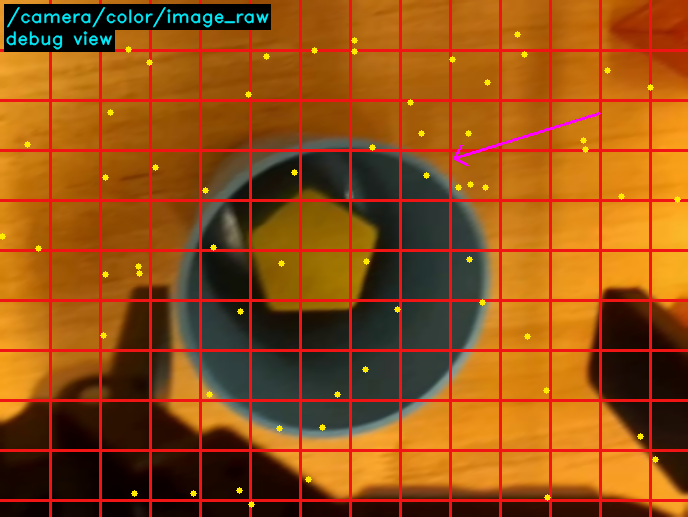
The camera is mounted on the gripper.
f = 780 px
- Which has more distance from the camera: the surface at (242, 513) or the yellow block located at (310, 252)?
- The yellow block located at (310, 252) is farther.
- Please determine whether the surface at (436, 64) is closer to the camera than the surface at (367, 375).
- no
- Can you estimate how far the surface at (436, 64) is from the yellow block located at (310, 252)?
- Straight line: 80 millimeters.
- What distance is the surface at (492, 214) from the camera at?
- Approximately 287 millimeters.
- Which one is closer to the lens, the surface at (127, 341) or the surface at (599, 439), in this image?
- The surface at (127, 341) is closest.
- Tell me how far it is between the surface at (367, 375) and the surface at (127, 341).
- Approximately 92 millimeters.
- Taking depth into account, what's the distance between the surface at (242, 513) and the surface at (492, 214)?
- approx 218 millimeters
